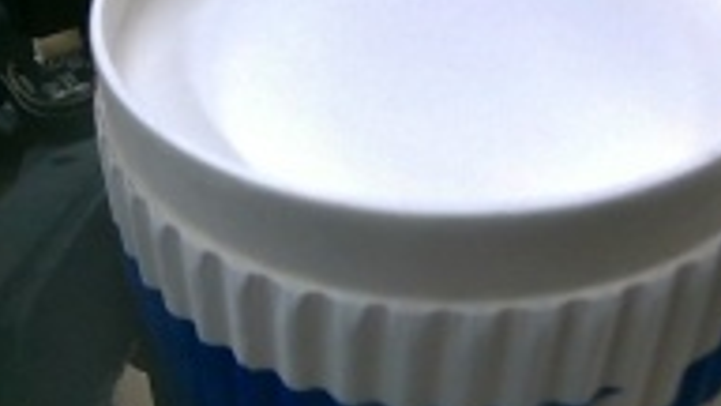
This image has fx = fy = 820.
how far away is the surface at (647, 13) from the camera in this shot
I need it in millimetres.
69mm
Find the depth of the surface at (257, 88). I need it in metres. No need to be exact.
0.06m
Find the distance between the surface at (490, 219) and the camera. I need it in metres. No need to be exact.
0.05m
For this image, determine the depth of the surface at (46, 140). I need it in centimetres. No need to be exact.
14cm
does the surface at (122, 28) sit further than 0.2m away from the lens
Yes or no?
No
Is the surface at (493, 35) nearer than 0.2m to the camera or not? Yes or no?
Yes
